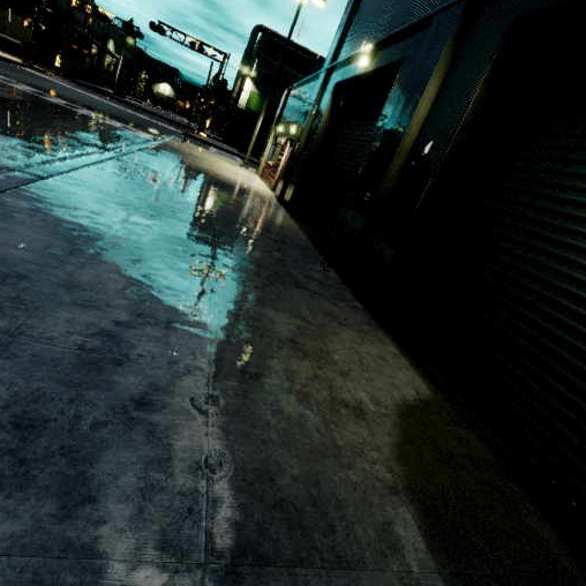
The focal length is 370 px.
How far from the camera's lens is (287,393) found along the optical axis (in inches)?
114

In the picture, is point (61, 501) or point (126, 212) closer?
point (61, 501)

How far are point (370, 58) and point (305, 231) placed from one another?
478 cm

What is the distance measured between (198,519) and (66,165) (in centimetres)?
668

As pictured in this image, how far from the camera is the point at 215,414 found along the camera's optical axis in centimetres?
240

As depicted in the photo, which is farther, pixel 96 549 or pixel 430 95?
pixel 430 95

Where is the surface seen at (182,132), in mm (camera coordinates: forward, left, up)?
(38165, 11603, 17029)

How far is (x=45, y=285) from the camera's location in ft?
9.68

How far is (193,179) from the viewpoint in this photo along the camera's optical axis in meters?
10.6

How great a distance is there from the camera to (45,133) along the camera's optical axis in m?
9.73

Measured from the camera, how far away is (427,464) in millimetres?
2785

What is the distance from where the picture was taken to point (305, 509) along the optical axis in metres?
2.03

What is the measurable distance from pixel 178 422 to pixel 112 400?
15.5 inches

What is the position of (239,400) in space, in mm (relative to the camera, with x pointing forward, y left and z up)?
(2608, 370, -737)

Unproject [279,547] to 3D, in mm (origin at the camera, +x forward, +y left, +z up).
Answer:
(1790, 61, -1176)

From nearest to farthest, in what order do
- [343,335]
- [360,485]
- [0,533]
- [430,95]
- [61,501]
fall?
[0,533] < [61,501] < [360,485] < [343,335] < [430,95]

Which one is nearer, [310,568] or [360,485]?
[310,568]

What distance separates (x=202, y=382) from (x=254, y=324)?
1.18 meters

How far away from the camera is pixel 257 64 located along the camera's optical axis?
159ft

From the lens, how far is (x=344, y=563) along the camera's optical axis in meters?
1.84

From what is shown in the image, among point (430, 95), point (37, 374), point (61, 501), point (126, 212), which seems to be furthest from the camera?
point (430, 95)

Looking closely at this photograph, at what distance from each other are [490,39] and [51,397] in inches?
257

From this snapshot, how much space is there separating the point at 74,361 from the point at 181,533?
1.26m
